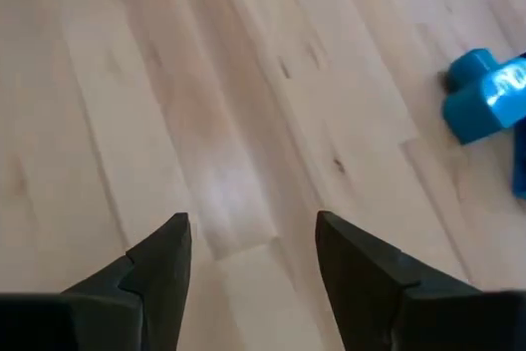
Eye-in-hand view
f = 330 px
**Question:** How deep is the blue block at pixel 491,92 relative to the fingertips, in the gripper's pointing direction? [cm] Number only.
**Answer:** 12

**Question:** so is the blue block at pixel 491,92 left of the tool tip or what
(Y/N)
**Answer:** N

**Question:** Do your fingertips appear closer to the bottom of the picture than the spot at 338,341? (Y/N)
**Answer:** N

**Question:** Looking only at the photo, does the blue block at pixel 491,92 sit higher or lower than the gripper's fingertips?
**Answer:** higher

